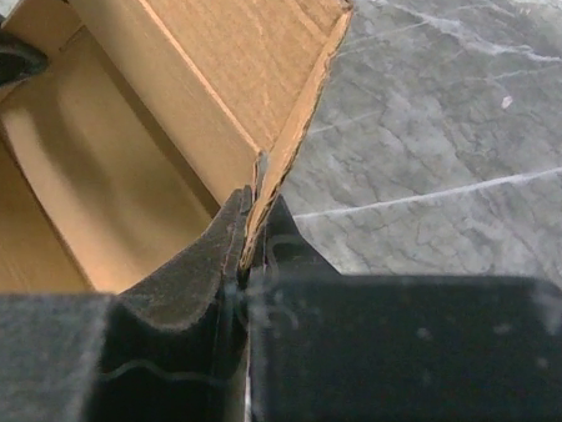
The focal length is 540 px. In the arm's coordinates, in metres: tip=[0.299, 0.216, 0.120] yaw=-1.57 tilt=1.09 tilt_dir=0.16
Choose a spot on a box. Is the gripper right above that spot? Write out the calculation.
Box: pixel (184, 14)
Where the gripper would land: (336, 220)
Gap right in the image ≈ -0.013 m
Gap up in the image ≈ 0.046 m
Image right, in the arm's axes = (cos(yaw), sin(yaw)) = (cos(-1.57), sin(-1.57)) = (0.001, -1.000)
Image up, in the arm's axes = (-sin(yaw), cos(yaw)) = (1.000, 0.001)
Move = gap right * image right + gap up * image up = -0.013 * (0.001, -1.000) + 0.046 * (1.000, 0.001) = (0.046, 0.013) m
Target = tip + move = (0.299, 0.216) + (0.046, 0.013) = (0.345, 0.229) m
Distance to move = sqrt(0.046^2 + 0.013^2) = 0.048 m
Lined up (within 0.02 m)? 0.048 >= 0.02, so no
